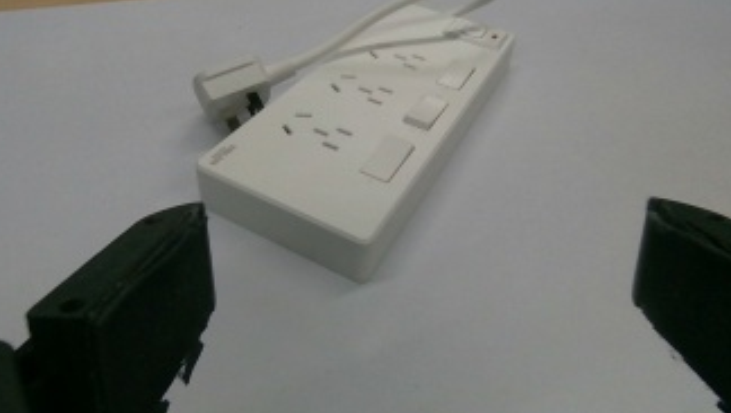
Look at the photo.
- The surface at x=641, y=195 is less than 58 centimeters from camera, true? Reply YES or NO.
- YES.
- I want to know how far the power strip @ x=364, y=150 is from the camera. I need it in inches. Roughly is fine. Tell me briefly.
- Relative to the camera, the power strip @ x=364, y=150 sits at a depth of 9 inches.
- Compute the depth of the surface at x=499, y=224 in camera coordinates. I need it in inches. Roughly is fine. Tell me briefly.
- The estimated depth of the surface at x=499, y=224 from the camera is 9 inches.
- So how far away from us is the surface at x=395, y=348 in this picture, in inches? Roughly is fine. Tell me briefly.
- In this image, the depth of the surface at x=395, y=348 is roughly 7 inches.
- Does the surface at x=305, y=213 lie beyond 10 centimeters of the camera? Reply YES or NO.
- YES.
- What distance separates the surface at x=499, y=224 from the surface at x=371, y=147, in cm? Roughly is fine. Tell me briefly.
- From the surface at x=499, y=224 to the surface at x=371, y=147 it is 7 centimeters.
